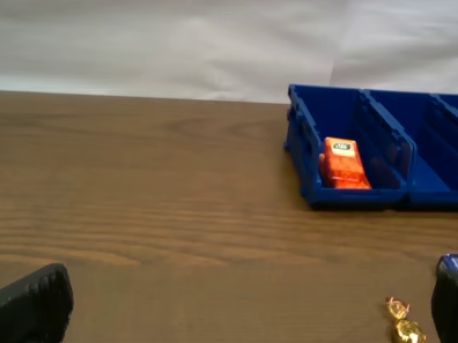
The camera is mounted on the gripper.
sideways alignment to the tray at (450, 193) - right 7.8 in
gripper advance to level with the tray at (450, 193) - 10.7 in
